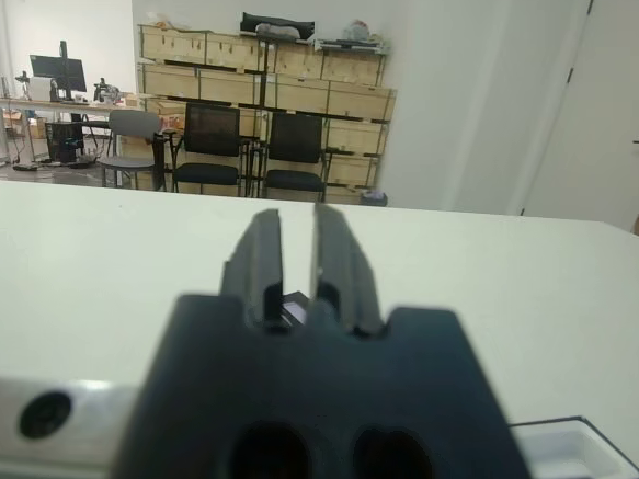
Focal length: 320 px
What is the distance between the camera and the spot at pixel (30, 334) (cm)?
23.4 cm
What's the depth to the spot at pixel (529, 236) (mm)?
640 mm
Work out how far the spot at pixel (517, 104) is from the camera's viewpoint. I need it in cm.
269.1 cm
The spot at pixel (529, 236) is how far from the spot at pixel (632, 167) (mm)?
2148 mm
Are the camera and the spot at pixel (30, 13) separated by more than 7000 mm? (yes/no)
no
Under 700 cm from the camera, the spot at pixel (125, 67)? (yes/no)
yes
